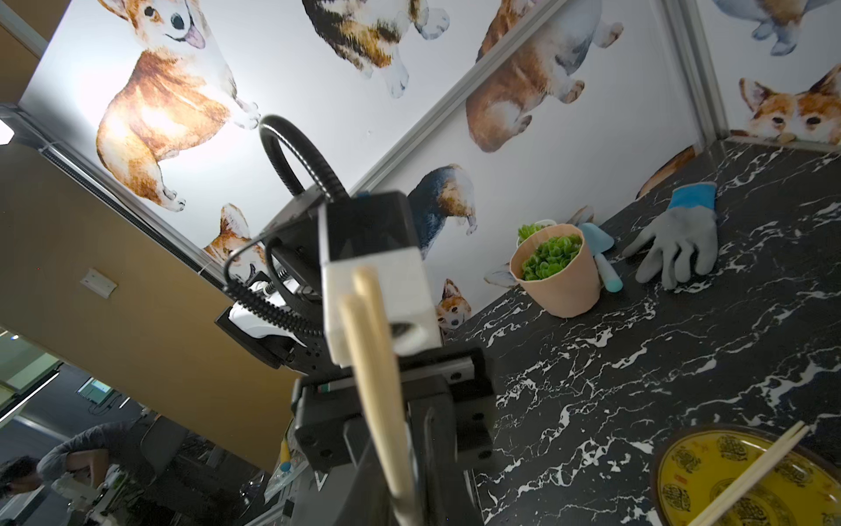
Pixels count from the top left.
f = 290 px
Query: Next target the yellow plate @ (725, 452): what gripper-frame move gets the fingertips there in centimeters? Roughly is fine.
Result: 34 centimetres to the right, 22 centimetres down, 14 centimetres forward
